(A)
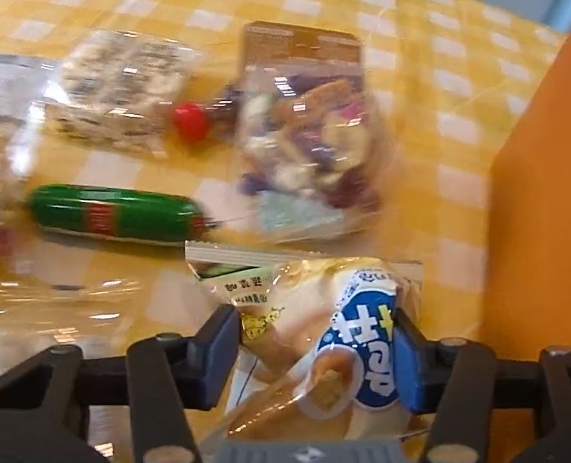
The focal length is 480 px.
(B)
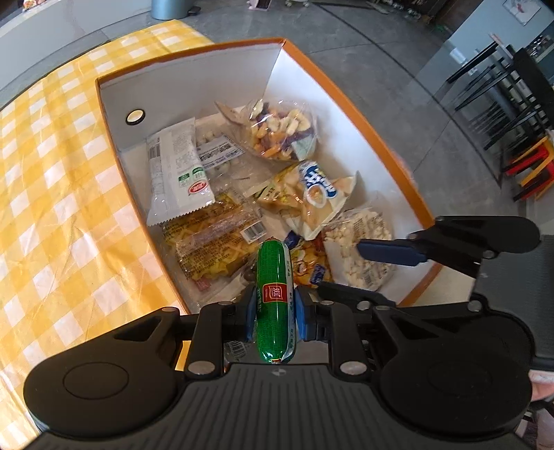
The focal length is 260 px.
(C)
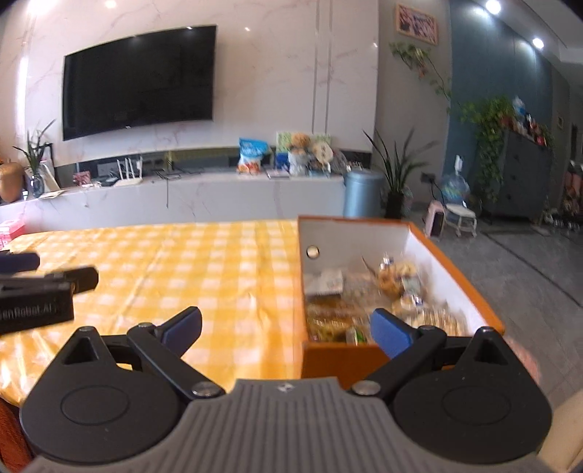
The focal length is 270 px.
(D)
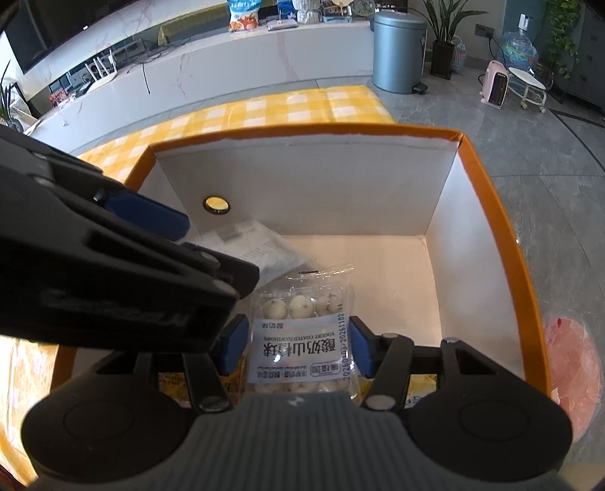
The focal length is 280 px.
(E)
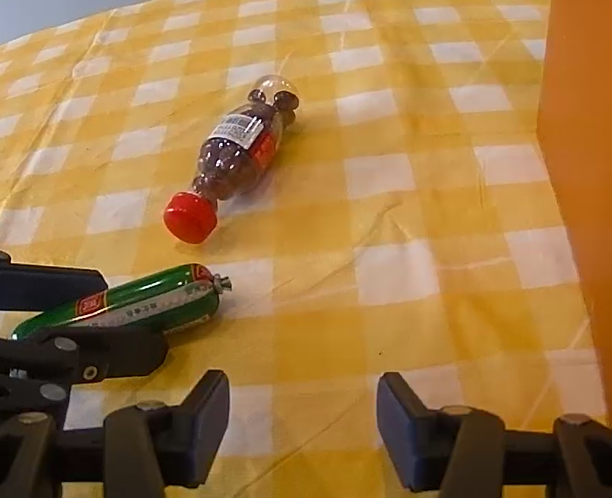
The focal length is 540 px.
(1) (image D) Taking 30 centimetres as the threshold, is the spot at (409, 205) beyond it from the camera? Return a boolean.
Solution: False
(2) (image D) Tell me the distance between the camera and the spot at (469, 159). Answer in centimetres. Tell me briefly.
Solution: Depth: 13.8 centimetres.
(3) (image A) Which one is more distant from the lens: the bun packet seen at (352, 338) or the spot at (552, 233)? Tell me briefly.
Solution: Probably the spot at (552, 233).
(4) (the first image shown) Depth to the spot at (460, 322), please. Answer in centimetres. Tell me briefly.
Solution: Roughly 21.1 centimetres from the viewpoint.
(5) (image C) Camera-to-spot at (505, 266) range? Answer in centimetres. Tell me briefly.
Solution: Estimated at 139.2 centimetres.
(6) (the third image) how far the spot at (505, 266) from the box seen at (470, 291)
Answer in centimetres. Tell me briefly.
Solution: 165.8 centimetres
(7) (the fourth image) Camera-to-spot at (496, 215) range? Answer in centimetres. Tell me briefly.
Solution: Looks like 11.8 centimetres.
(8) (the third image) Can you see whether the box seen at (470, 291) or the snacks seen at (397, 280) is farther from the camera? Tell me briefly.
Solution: the snacks
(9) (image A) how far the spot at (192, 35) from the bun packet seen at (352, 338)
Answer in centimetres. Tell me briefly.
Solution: ~26.9 centimetres
